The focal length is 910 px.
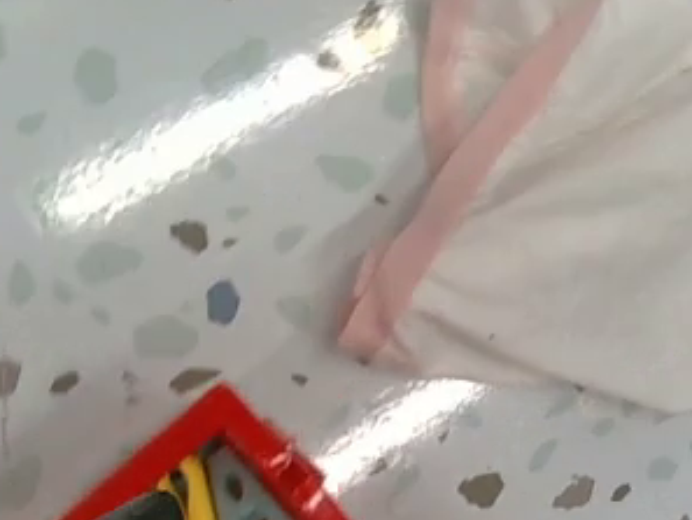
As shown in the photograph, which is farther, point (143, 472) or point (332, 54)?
point (332, 54)

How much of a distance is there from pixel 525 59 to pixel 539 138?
3.2 centimetres

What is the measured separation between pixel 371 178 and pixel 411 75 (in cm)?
4.4

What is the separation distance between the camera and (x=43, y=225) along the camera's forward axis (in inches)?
13.10

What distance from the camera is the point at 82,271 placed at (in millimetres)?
335

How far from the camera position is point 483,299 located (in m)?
0.325

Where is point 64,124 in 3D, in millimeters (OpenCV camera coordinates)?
(-94, -45, 335)

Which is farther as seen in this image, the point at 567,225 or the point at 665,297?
the point at 665,297

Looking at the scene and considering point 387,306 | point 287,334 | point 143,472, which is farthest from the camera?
point 287,334

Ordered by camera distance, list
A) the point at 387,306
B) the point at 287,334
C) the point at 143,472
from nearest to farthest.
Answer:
the point at 143,472 → the point at 387,306 → the point at 287,334

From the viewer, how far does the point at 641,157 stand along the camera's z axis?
343mm

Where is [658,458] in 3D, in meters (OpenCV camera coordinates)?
(0.139, 0.088, 0.385)

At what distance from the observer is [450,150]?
0.364 meters

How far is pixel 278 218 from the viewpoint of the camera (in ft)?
1.150

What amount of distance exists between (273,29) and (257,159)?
0.048 meters

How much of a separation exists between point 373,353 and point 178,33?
0.133 meters

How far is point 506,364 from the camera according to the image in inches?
13.59

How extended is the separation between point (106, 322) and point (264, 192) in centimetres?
7.3

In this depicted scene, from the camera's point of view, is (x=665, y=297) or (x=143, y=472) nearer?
(x=143, y=472)

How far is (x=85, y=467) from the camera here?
0.333m

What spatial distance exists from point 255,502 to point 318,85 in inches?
6.16

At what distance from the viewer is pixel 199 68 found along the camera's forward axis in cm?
34.6

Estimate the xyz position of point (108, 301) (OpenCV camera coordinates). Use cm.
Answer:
(-8.2, 1.6, 33.7)
